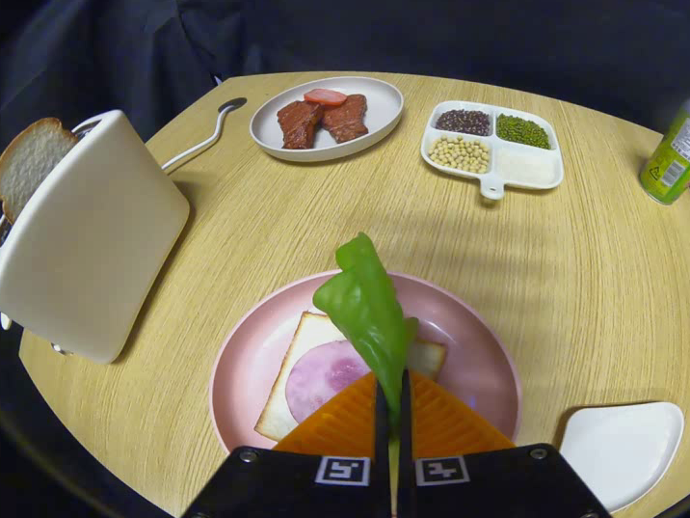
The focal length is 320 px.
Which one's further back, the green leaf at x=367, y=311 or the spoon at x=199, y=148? The spoon
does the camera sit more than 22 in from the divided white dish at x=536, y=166 No
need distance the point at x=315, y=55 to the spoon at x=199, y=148 17.4 in
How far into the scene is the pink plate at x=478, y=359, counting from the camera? 7.4 in
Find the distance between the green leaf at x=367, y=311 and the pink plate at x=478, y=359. 4.1 in
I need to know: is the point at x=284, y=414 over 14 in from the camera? No
